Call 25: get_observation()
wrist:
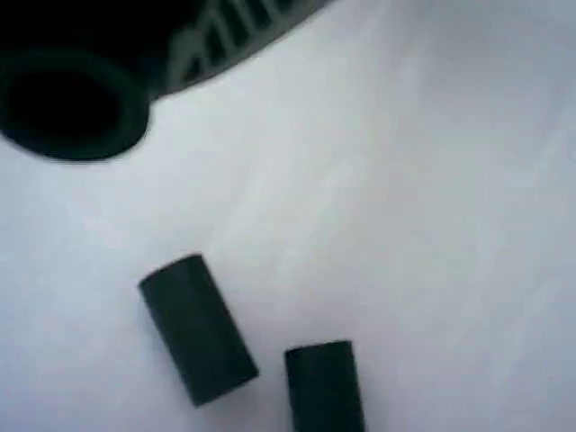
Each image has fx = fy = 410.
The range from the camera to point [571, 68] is 249 millimetres.
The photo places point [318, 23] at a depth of 240 millimetres.
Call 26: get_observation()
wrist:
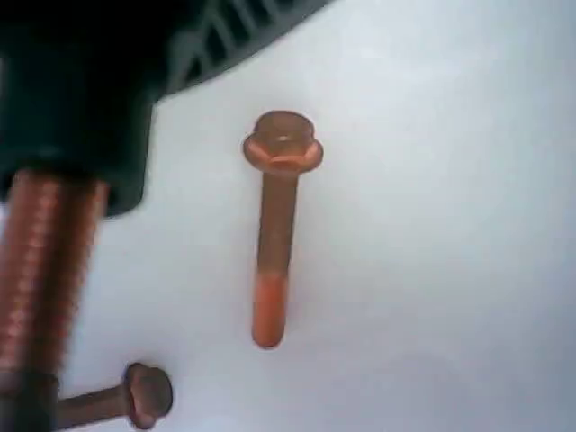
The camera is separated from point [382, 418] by 294 millimetres.
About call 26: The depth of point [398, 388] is 300 millimetres.
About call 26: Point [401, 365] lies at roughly 300 millimetres from the camera.
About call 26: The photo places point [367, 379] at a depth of 297 millimetres.
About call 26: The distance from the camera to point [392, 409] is 297 millimetres.
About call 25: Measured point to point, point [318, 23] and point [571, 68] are 158 millimetres apart.
